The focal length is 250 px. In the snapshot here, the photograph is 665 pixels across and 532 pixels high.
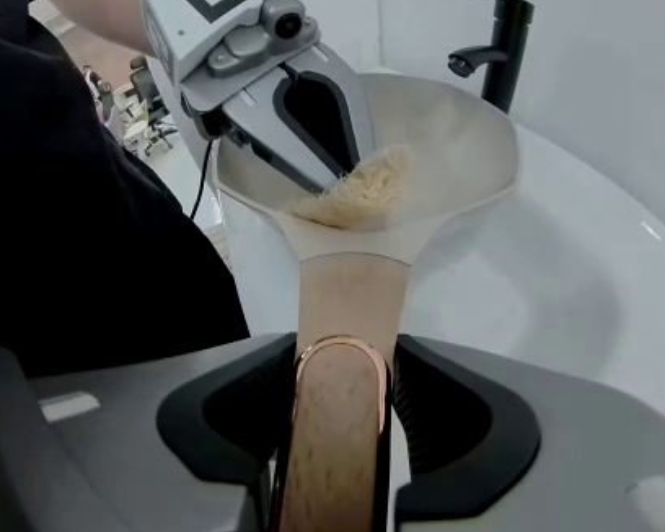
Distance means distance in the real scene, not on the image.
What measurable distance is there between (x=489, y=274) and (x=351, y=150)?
0.164 metres

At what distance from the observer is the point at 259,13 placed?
0.097 meters

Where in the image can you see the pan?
[458,150]

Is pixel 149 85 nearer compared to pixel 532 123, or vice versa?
pixel 532 123

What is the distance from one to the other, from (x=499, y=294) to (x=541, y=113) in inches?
11.24

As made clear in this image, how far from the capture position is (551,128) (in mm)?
234

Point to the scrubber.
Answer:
[361,190]

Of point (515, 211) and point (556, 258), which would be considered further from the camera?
point (515, 211)

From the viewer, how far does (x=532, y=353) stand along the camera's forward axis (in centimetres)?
16.1

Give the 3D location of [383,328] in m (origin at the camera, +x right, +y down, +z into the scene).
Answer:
(0.020, 0.025, 0.097)

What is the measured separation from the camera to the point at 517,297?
0.602 feet

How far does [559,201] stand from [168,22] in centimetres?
35.7

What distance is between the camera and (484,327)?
0.184 meters

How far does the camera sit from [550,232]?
191 mm

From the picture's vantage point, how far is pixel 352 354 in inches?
3.44

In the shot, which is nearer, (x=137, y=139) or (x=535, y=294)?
(x=535, y=294)

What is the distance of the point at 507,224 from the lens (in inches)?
8.25

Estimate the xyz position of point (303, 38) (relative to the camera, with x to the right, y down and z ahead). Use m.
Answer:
(-0.022, -0.147, 0.119)

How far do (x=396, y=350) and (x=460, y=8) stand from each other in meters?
0.489
